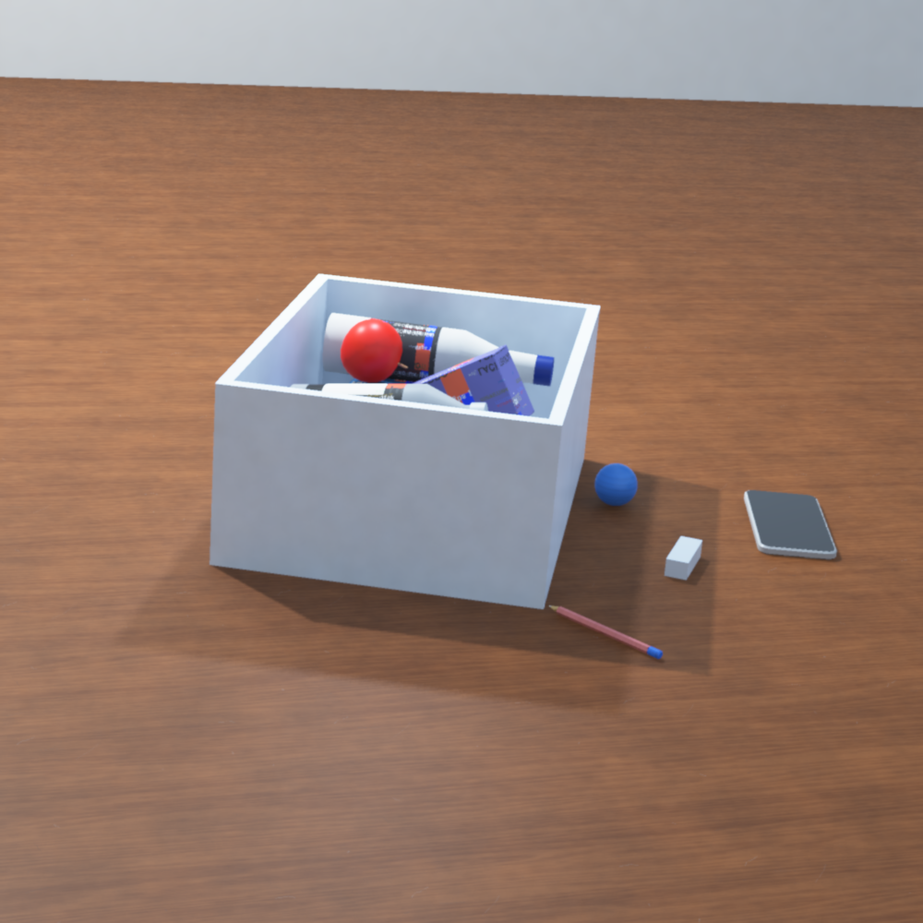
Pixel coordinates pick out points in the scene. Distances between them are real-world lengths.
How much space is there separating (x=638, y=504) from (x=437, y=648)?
41.4 cm

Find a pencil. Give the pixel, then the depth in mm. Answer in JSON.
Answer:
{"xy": [607, 631], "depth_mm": 1557}

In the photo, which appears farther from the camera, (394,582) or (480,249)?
(480,249)

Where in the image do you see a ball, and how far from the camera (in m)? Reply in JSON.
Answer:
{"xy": [616, 485], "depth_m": 1.826}

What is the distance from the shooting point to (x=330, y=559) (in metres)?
1.618

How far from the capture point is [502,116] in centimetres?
401.8

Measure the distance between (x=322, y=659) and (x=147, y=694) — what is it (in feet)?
0.495

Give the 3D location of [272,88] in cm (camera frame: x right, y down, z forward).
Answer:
(-42.5, -84.1, 414.4)

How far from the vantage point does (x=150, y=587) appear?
158.3 centimetres

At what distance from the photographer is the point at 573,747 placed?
1.375m

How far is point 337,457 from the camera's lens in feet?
5.201

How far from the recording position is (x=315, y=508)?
160.4cm

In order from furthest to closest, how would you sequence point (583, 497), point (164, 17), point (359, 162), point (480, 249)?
point (164, 17) > point (359, 162) > point (480, 249) > point (583, 497)

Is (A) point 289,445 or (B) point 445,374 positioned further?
(B) point 445,374

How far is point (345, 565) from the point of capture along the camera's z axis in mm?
1618

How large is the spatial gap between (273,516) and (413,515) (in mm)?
125

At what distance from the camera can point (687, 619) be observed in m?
1.606

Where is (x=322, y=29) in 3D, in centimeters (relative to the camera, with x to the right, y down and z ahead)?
(-31.4, -97.8, 416.2)

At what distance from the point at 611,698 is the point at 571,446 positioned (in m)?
0.337
